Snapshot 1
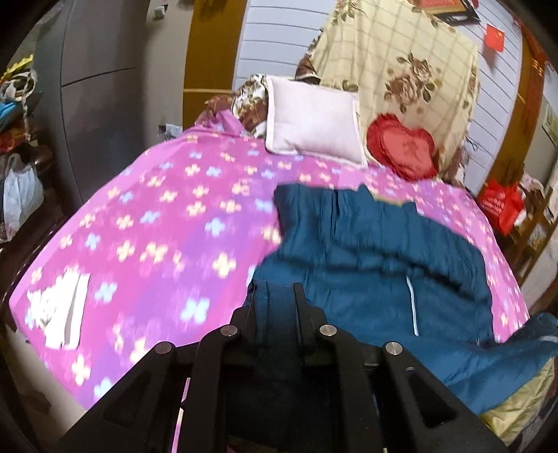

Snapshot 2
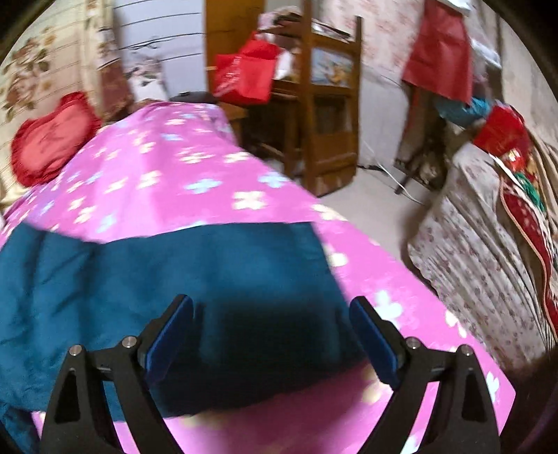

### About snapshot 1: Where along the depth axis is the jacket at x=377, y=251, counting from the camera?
Around 353 millimeters.

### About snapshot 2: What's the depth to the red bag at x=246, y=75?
Around 632 millimeters.

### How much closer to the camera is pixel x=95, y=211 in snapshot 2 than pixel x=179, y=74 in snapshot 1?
753 millimeters.

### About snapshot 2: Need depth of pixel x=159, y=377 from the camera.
Around 63 millimeters.

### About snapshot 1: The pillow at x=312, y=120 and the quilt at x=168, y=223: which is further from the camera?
The pillow.

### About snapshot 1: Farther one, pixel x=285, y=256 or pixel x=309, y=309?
Pixel x=285, y=256.

